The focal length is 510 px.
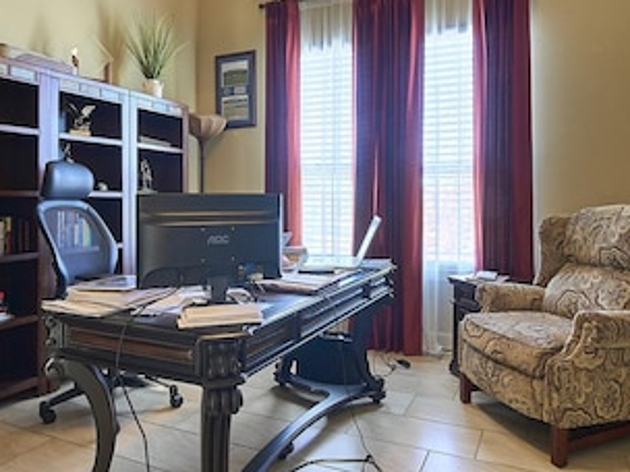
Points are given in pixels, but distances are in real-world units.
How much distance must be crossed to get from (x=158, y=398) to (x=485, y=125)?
263 cm

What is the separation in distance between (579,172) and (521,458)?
74.9 inches

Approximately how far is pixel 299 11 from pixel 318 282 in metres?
2.73

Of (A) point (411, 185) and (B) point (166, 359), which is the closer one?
(B) point (166, 359)

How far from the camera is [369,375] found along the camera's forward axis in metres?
2.78

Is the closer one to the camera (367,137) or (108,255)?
(108,255)

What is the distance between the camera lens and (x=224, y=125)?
4156 mm

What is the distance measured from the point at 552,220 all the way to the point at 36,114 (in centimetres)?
304

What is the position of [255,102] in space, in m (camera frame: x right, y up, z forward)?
(-0.48, 1.13, 4.16)

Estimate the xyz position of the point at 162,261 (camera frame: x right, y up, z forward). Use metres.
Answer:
(-0.49, -0.08, 1.66)

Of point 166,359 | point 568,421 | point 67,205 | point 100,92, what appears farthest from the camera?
point 100,92

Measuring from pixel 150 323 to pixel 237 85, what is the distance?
3.15 meters

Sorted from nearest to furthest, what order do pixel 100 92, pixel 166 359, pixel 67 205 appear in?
1. pixel 166 359
2. pixel 67 205
3. pixel 100 92

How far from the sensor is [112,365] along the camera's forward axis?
5.11ft

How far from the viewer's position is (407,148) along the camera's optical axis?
3.50 meters

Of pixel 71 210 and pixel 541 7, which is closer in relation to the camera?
pixel 71 210

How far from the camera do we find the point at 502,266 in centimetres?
335

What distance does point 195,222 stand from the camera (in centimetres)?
167

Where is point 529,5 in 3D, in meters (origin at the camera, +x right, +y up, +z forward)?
(1.43, 1.54, 3.21)

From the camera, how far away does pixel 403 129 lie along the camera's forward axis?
352 centimetres

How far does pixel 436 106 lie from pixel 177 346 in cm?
271

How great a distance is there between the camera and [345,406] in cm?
272

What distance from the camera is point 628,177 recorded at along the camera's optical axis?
10.3ft
